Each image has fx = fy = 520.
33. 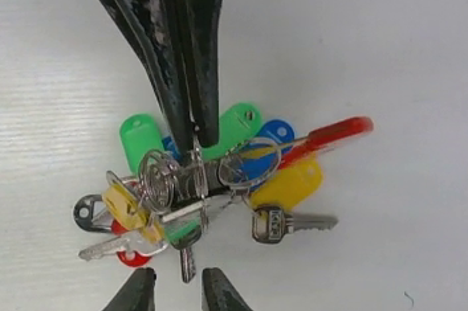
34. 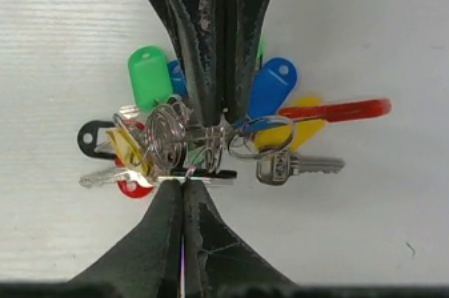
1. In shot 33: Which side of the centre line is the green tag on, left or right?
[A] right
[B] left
B
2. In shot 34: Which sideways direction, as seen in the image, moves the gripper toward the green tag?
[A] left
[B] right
A
